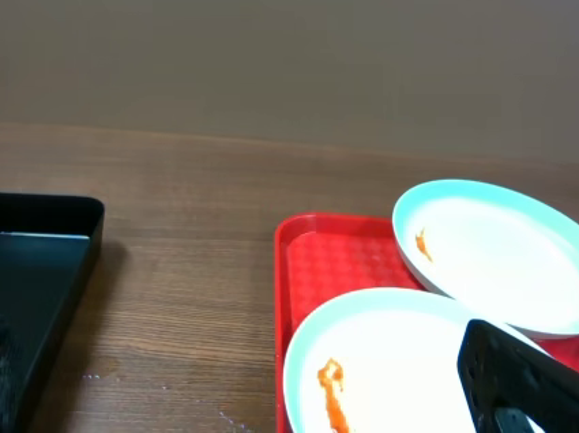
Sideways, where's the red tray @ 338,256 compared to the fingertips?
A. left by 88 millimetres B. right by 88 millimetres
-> B
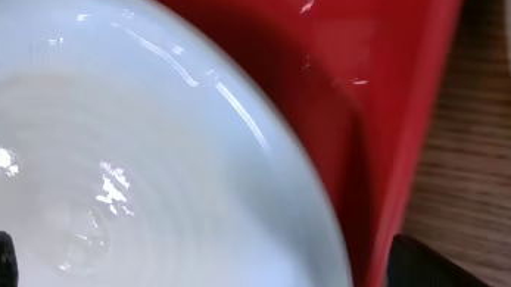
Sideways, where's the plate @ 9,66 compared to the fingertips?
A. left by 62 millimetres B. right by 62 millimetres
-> A
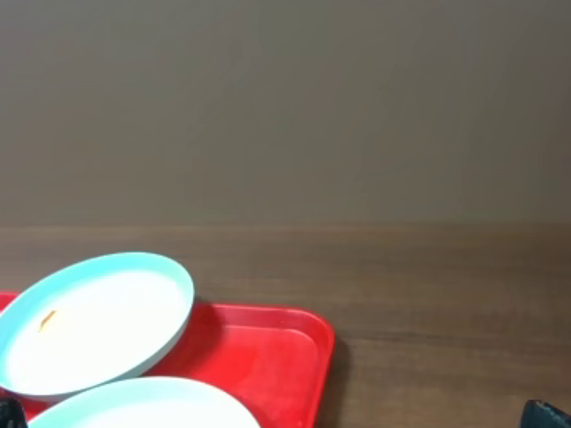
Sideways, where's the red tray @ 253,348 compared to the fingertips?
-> left by 17 millimetres
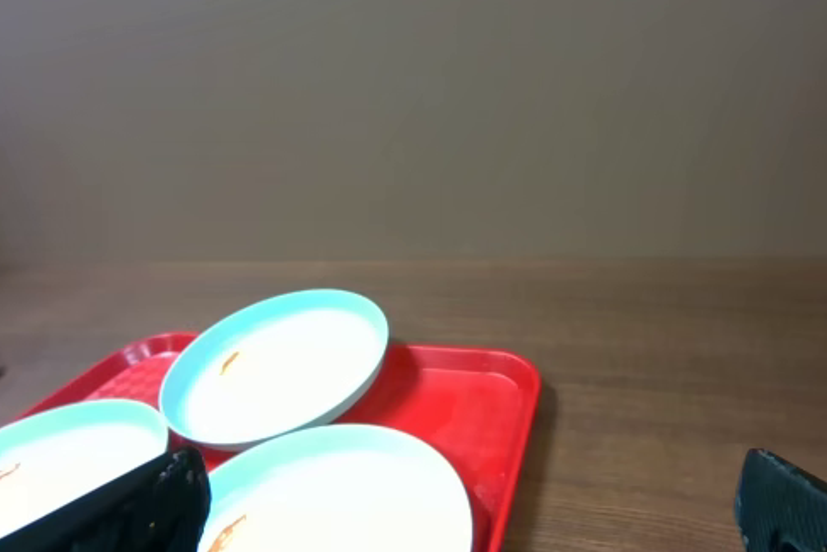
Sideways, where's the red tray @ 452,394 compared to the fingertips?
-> left by 17 millimetres
